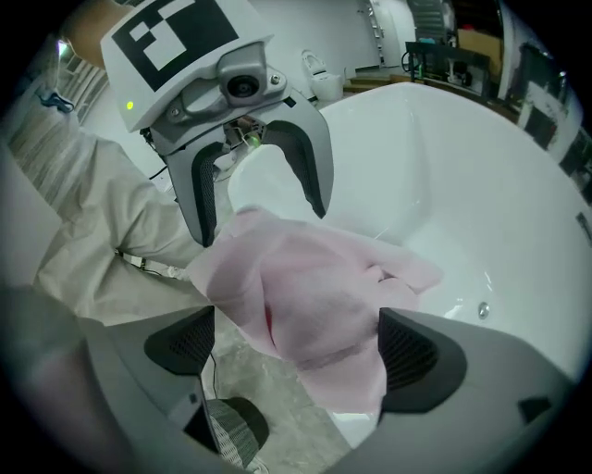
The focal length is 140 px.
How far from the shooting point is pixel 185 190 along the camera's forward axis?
0.365ft

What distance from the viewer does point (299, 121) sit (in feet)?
0.358

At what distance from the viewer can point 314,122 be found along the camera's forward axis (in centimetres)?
11.3

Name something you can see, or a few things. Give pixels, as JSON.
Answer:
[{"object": "cloth", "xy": [314, 296]}]
